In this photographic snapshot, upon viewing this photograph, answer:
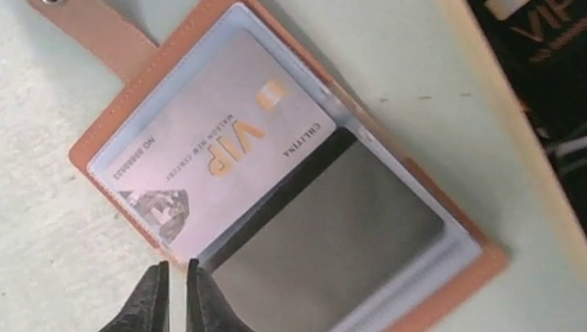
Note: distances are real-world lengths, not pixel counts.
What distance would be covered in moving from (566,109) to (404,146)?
0.056m

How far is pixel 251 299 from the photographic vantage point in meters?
0.244

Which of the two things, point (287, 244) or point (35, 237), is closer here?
point (287, 244)

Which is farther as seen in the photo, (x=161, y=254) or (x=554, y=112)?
(x=161, y=254)

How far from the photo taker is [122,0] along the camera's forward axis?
0.250 m

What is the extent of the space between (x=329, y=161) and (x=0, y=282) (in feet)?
0.557

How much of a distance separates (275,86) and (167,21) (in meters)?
0.054

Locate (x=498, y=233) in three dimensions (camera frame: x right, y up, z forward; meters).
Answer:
(0.079, -0.027, 0.255)

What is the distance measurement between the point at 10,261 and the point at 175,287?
84 mm

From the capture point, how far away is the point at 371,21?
245mm

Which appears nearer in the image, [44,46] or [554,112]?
[554,112]

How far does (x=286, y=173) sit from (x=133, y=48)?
0.270 ft

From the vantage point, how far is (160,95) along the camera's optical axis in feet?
0.805

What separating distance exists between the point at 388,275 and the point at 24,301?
172 millimetres

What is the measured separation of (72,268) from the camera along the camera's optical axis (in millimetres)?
270

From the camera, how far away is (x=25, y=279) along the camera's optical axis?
0.893 ft

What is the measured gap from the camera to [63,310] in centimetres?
27.3

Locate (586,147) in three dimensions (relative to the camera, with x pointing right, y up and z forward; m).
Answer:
(0.099, 0.006, 0.230)

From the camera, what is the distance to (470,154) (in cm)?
25.1

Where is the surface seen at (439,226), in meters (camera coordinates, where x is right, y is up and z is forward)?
(0.051, -0.022, 0.230)

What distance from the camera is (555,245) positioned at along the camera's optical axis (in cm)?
25.4
